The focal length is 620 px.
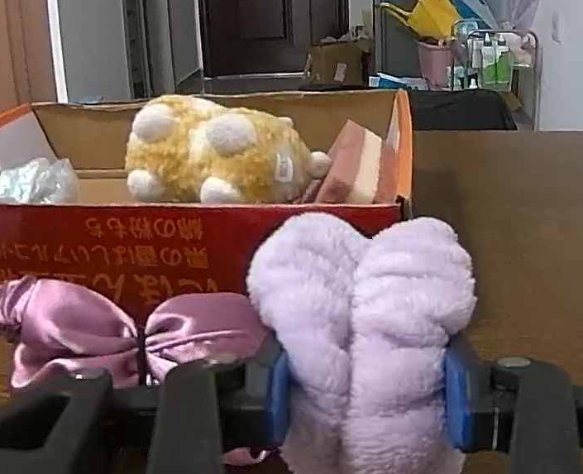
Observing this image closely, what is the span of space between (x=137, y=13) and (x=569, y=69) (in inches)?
110.77

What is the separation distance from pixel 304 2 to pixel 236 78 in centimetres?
80.4

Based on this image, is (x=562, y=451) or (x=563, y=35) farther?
(x=563, y=35)

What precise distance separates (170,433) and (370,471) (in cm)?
5.1

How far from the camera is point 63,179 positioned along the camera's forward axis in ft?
1.31

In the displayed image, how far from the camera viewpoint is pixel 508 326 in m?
0.29

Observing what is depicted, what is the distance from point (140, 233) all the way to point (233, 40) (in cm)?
471.8

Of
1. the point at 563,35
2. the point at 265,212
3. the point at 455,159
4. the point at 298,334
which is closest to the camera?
the point at 298,334

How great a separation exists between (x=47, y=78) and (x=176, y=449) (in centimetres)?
61.4

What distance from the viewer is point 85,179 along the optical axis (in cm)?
52.2

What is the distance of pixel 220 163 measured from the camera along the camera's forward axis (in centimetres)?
28.3

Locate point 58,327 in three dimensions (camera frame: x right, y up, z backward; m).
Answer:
(-0.085, -0.033, -0.212)

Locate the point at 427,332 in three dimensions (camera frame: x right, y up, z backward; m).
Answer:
(0.026, -0.019, -0.116)

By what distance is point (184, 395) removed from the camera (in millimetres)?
88

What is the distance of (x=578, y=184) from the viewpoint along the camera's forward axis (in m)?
0.44

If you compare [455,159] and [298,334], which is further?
[455,159]

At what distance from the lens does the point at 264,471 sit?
212 millimetres

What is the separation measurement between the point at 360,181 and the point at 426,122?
0.99m

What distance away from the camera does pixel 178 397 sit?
8.7 centimetres

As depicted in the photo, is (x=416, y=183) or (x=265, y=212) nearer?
(x=265, y=212)

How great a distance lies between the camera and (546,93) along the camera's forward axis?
1826 mm

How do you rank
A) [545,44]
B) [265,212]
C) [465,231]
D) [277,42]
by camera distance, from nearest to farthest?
[265,212]
[465,231]
[545,44]
[277,42]

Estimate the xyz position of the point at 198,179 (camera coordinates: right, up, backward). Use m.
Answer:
(-0.045, 0.027, -0.294)
